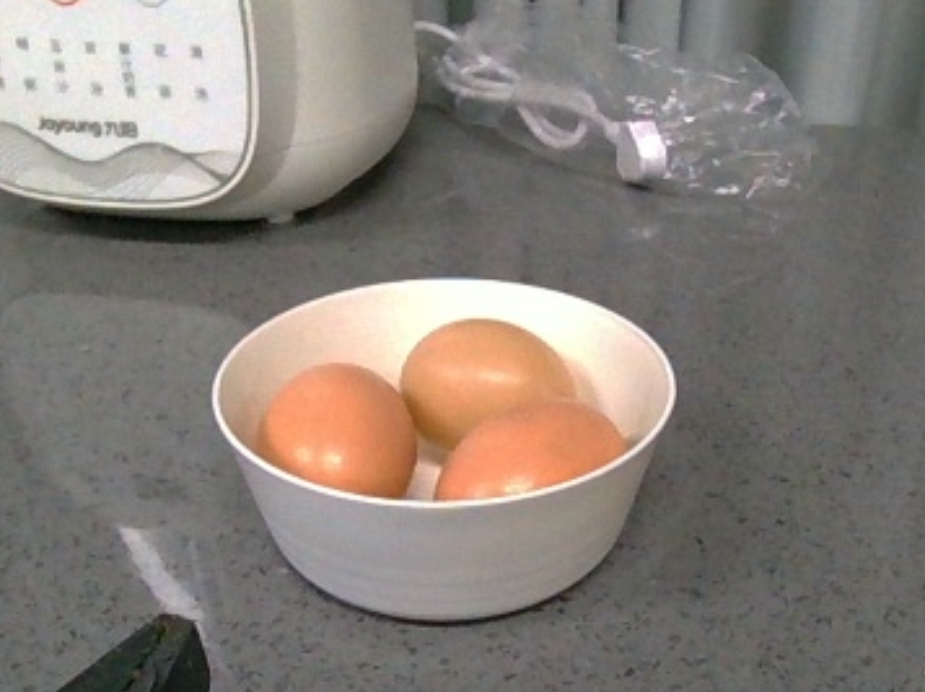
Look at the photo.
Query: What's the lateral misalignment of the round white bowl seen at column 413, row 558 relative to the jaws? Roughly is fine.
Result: left: 33 millimeters
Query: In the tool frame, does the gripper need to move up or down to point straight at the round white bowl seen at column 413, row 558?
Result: down
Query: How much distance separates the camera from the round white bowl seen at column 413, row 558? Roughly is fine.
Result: 232 millimeters
